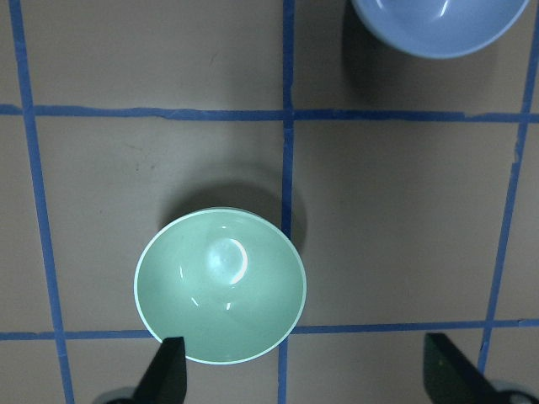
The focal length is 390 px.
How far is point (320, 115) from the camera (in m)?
0.358
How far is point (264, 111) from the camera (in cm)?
35.1
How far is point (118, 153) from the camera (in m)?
0.347
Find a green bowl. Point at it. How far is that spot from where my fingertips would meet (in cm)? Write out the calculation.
Where the fingertips would meet: pixel (302, 343), depth ~ 16.0 cm
Green bowl: pixel (220, 287), depth ~ 38.3 cm
Ahead = object depth - fingertip depth = 38.3 - 16.0 = 22.3 cm
Right of the fingertips ~ -6.3 cm
Down from the fingertips ~ 2.5 cm
Straight-line distance = sqrt(ahead**2 + right**2 + down**2) = sqrt(22.3**2 + (-6.3)**2 + 2.5**2) = 23.3 cm
